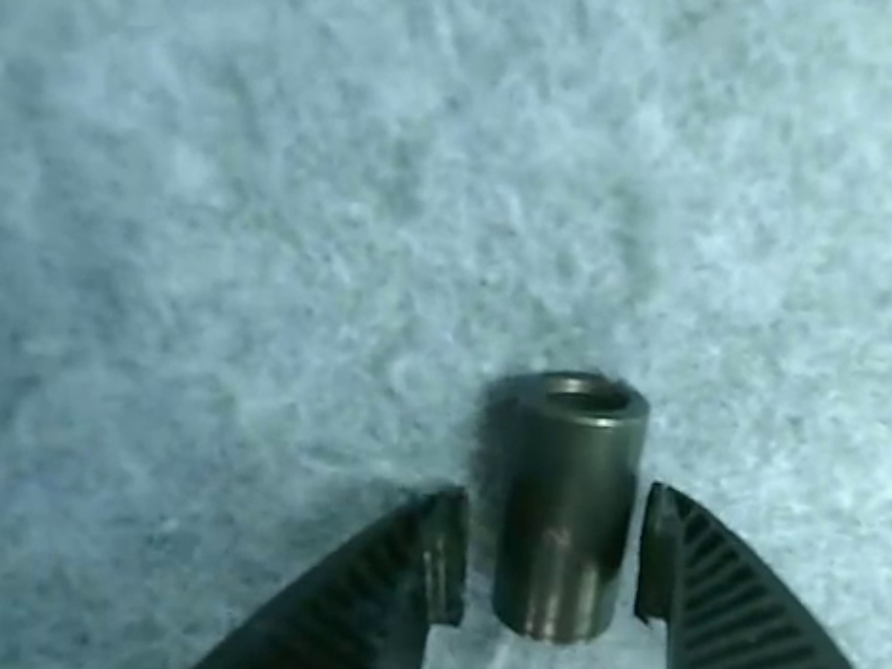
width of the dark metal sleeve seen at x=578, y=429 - 0.017 m
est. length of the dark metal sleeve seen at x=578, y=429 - 0.037 m
